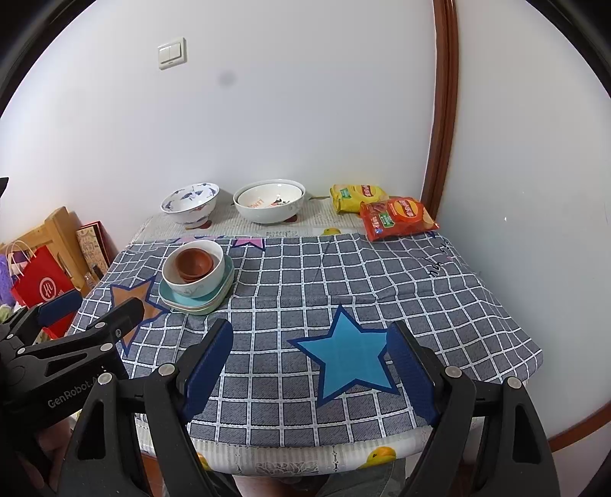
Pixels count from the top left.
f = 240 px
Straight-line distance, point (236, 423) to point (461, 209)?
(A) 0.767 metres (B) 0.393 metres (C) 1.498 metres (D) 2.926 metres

A

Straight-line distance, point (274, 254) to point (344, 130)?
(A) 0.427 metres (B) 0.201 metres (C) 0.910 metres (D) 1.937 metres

A

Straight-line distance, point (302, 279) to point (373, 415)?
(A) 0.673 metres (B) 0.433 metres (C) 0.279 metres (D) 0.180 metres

C

